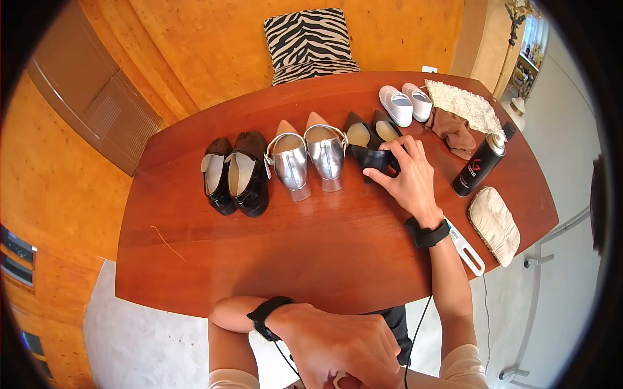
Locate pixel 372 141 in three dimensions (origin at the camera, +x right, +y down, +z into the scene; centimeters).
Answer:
(17.4, -15.3, 44.7)

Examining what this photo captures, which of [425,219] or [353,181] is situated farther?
[353,181]

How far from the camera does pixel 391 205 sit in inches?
15.65

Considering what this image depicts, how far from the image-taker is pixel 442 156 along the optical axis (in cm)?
42.1

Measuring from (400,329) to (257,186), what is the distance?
20.75 inches

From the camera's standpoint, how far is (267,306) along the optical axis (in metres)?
0.214

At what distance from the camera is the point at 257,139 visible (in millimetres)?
510

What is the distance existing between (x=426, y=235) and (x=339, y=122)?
14.48 inches

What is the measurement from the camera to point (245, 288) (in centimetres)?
38.7

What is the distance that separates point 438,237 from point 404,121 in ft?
1.114

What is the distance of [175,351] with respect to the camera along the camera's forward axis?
1.028 m

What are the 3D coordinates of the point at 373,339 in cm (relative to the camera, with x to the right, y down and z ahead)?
(5.3, 9.9, 11.4)

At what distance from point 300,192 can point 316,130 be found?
166mm

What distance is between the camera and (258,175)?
17.35 inches

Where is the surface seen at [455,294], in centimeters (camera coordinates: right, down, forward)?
(26.1, 15.1, 23.6)

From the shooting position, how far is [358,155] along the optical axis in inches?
14.64

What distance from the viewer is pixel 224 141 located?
0.541 meters

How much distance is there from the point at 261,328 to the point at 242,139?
0.459 m

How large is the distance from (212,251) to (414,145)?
474 mm
